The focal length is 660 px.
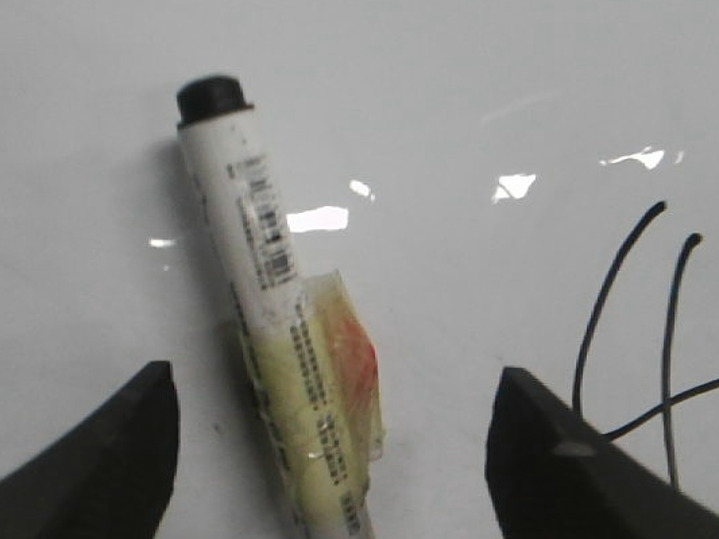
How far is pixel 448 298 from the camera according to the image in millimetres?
173

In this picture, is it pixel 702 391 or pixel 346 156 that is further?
pixel 702 391

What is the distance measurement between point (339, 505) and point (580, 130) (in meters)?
0.115

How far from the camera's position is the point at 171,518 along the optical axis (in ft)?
0.517

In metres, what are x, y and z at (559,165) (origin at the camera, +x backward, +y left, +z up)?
(-0.181, -0.054, 0.028)

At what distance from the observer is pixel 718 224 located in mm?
199

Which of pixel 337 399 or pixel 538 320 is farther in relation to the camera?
pixel 538 320

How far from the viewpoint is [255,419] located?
0.161 meters

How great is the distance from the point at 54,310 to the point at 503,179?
0.112 m

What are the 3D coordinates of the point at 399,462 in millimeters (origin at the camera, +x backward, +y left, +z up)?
(-173, -10, -49)

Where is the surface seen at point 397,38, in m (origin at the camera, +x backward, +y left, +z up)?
(-0.157, -0.009, 0.056)

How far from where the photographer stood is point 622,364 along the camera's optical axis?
0.194 metres

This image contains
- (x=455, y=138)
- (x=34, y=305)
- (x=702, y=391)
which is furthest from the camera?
(x=702, y=391)

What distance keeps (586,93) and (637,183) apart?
3.0 centimetres

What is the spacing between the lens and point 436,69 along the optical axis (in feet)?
0.530

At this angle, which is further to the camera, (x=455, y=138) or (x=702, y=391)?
(x=702, y=391)

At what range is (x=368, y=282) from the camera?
0.541 ft

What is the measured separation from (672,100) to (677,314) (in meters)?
0.061

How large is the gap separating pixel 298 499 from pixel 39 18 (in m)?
0.114

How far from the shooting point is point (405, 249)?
6.56 inches

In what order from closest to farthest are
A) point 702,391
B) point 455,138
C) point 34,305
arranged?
1. point 34,305
2. point 455,138
3. point 702,391

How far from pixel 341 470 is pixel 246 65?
0.302 feet

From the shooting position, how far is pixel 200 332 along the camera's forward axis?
0.506 ft
